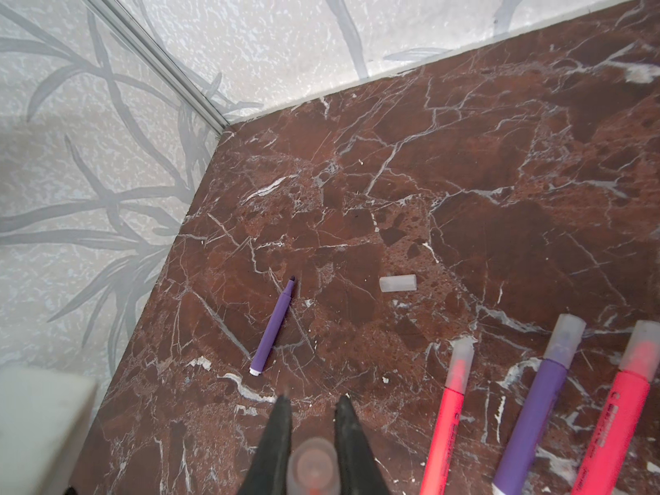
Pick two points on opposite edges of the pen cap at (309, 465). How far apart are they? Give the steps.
Physical span ~ 1.2 cm
Edge pixels: (288, 465), (338, 465)
Span in pixels = 338 - 288 = 50 px
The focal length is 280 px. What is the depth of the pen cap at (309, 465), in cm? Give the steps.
Distance from the camera = focal length * physical span / span in pixels = 280 * 1.2 / 50 = 6.7 cm
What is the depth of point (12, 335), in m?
0.45
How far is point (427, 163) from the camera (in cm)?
34.5
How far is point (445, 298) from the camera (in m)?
0.27
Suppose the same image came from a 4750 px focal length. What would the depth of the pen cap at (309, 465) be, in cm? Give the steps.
Distance from the camera = focal length * physical span / span in pixels = 4750 * 1.2 / 50 = 114.0 cm
